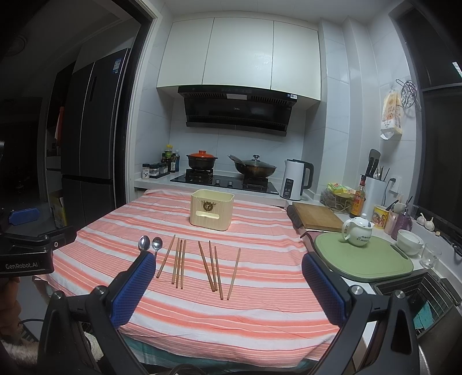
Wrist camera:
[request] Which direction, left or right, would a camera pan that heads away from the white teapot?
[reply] Left.
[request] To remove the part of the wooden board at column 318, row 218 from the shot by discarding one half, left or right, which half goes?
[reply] Right.
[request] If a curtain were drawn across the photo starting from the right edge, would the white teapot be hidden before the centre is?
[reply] Yes.
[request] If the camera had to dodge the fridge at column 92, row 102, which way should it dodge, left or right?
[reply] Right.
